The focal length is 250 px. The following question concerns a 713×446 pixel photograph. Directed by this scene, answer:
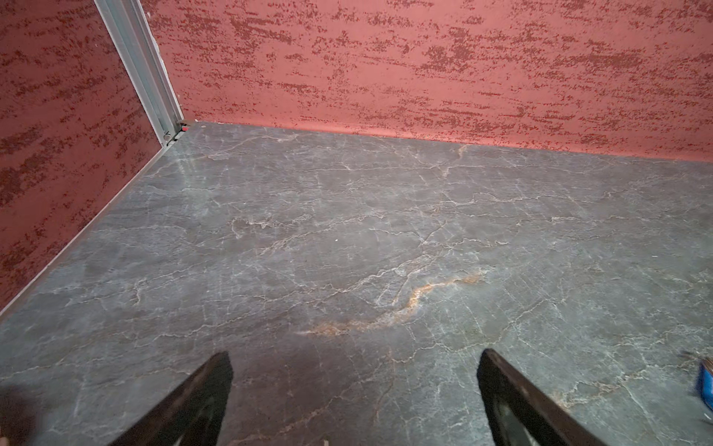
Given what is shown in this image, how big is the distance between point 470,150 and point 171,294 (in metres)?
0.420

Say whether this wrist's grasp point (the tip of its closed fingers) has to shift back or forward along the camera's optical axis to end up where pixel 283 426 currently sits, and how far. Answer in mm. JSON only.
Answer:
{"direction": "forward", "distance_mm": 57}

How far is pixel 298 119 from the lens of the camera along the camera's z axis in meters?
0.428

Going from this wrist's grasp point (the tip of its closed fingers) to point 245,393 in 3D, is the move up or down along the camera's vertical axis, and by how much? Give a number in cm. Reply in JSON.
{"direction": "down", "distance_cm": 5.4}

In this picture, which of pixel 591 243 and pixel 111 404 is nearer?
pixel 111 404

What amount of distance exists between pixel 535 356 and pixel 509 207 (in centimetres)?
17.3

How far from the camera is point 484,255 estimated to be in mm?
256

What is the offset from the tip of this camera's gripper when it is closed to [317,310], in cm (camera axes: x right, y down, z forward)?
(-3.0, 1.8, 10.8)

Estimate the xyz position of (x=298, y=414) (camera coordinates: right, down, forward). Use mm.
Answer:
(-35, 113, 157)

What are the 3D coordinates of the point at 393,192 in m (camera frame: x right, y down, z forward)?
(0.049, -0.033, 0.313)

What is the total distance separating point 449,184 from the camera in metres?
0.334

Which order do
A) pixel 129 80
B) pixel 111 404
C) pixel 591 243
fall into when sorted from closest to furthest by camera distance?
1. pixel 111 404
2. pixel 591 243
3. pixel 129 80

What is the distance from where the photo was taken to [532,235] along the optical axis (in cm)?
28.2

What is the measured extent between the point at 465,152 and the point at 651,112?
32.3 cm

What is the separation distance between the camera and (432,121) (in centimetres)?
42.7

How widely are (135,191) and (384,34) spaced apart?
1.180ft

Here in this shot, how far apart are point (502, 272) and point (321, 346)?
0.602 ft

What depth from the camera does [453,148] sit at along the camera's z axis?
0.401 metres

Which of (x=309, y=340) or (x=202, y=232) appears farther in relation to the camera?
(x=202, y=232)

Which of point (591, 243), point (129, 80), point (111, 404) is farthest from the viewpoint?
point (129, 80)

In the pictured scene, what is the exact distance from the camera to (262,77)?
382 millimetres

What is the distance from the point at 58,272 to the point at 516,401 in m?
0.322

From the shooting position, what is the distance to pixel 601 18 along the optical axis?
0.329 m

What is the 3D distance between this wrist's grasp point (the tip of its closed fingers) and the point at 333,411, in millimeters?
91

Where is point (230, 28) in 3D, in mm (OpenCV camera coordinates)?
(-168, -245, 340)

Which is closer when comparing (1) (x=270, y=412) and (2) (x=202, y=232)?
(1) (x=270, y=412)

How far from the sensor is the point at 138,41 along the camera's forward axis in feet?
1.097
